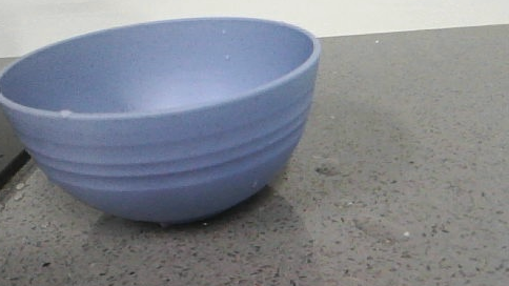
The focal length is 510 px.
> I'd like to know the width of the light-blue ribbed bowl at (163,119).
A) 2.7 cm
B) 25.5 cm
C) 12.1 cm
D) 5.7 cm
C)
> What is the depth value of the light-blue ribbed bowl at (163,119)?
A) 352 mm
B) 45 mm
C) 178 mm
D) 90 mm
C)
